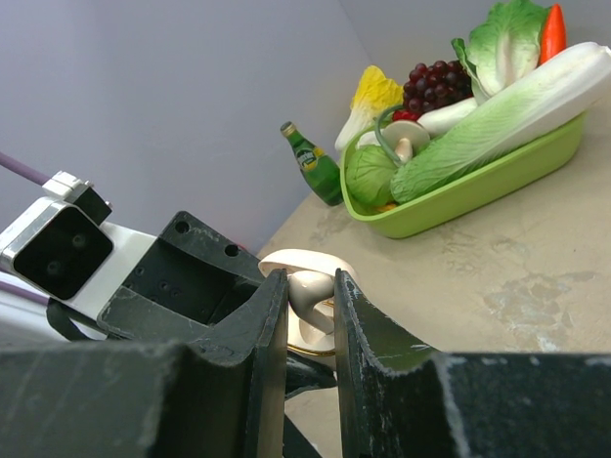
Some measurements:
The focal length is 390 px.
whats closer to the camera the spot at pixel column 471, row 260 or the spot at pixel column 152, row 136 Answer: The spot at pixel column 471, row 260
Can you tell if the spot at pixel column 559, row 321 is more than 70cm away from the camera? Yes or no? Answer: No
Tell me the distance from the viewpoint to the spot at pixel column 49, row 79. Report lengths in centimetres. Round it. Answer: Roughly 61cm
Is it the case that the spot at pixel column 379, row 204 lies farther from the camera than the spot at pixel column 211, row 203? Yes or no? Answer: No
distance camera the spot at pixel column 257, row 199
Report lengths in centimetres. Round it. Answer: Roughly 84cm
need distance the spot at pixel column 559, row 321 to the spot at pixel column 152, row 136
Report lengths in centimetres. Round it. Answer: Roughly 68cm
